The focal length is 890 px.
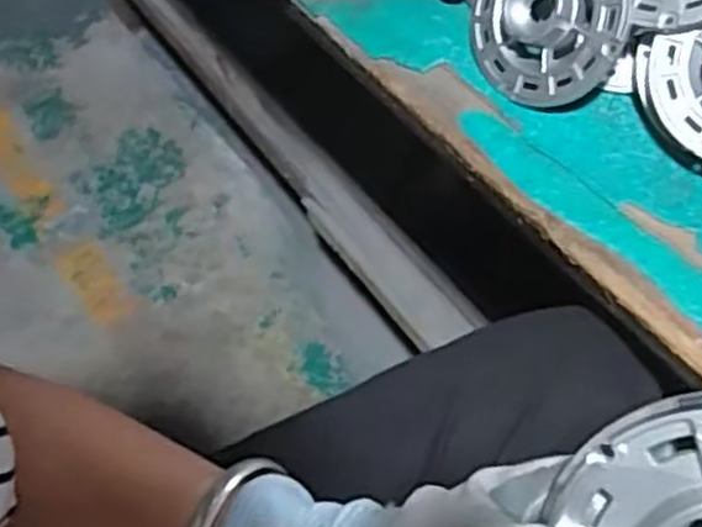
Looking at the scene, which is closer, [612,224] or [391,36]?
[612,224]

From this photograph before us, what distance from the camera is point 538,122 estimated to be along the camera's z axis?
1.686ft

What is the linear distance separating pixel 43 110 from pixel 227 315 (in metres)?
0.57

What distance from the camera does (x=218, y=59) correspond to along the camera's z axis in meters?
1.25

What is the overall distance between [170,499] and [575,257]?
0.25 metres

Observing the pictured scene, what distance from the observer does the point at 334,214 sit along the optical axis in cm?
107.8

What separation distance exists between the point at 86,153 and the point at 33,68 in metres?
0.28

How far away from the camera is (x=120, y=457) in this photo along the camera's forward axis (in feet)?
1.03

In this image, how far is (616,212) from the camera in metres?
0.47

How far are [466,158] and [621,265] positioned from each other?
11.6 centimetres

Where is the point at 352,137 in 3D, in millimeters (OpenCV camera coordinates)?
(7, -230, 1592)

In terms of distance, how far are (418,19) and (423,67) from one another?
4.2 cm

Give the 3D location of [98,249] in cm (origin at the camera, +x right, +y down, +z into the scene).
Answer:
(-37.9, -2.9, 143.5)

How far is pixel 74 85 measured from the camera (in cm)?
164.2

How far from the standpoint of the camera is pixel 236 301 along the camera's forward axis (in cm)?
133.9

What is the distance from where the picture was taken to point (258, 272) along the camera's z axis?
134.8cm

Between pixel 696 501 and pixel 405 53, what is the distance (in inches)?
15.83

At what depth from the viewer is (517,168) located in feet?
1.63

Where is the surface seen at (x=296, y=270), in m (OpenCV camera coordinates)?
(-0.073, 0.005, 1.326)
